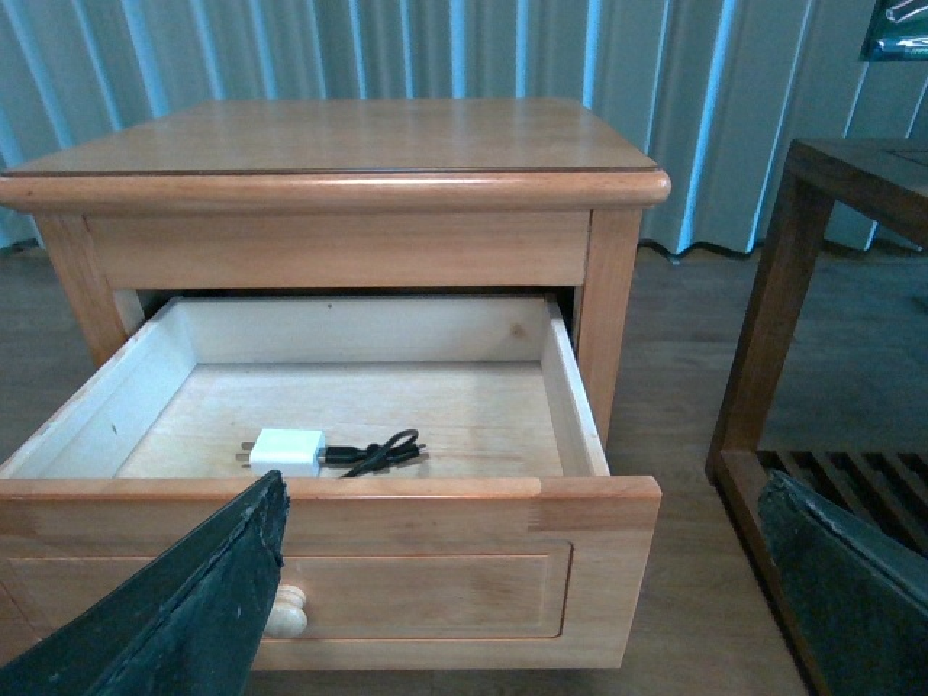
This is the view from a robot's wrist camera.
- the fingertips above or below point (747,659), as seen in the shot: Above.
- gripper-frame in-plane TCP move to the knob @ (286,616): Left by 96 millimeters / down by 182 millimeters.
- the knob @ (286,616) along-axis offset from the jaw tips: 103 millimeters.
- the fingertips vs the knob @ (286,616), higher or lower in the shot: Higher.
